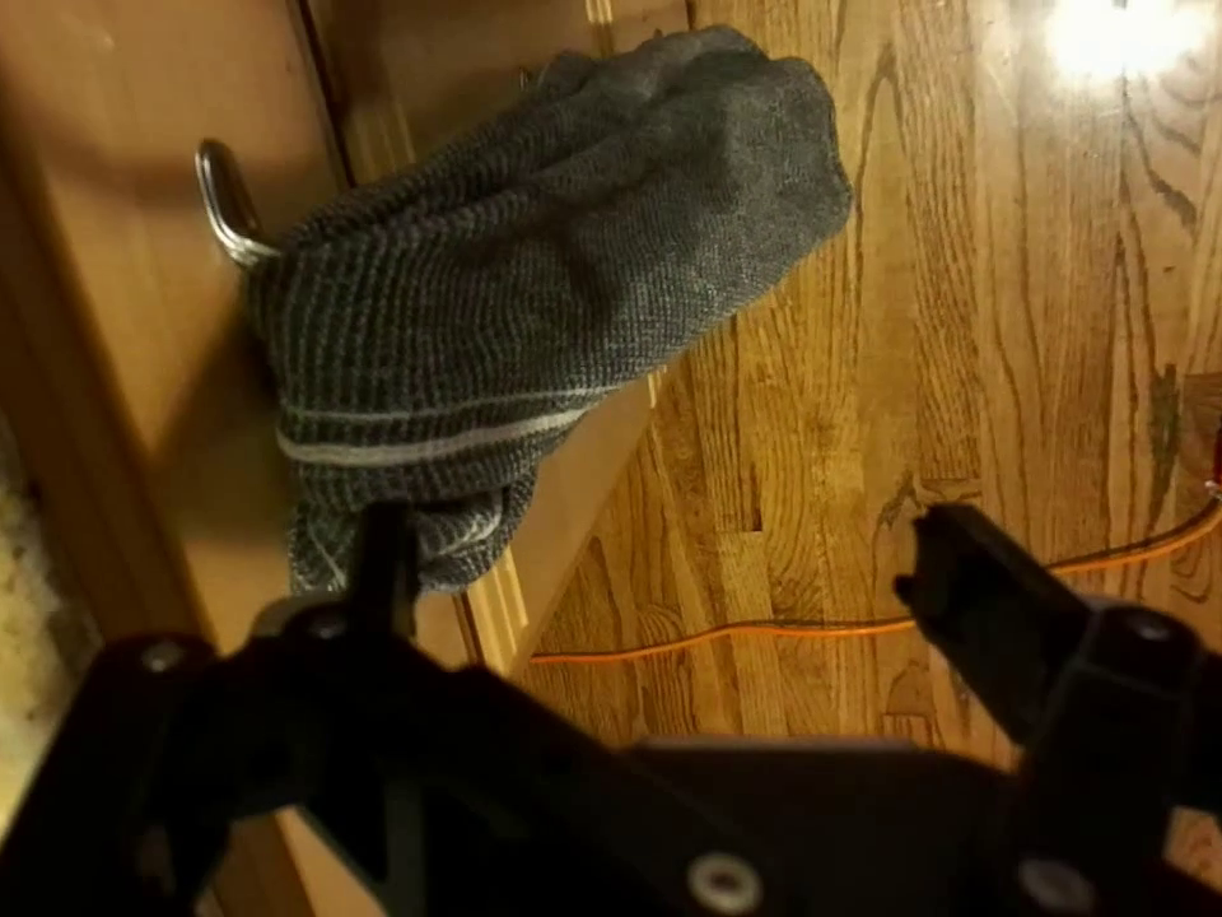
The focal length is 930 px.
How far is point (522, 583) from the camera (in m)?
0.398
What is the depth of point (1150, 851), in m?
0.072
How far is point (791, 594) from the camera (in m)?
1.167
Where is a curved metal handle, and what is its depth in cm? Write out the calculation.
Pixel: (248, 250)
Edge pixels: (197, 149), (256, 263)
Size in the image = sqrt((256 - 197)**2 + (263 - 149)**2) = 128 px
Physical size ~ 3.0 cm
Depth = focal length * physical size / size in the image = 930 * 3.0 / 128 = 21.8 cm
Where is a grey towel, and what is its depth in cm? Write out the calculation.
Pixel: (508, 278)
Edge pixels: (402, 172), (613, 390)
Size in the image = sqrt((613 - 402)**2 + (390 - 172)**2) = 303 px
Physical size ~ 9.1 cm
Depth = focal length * physical size / size in the image = 930 * 9.1 / 303 = 27.9 cm
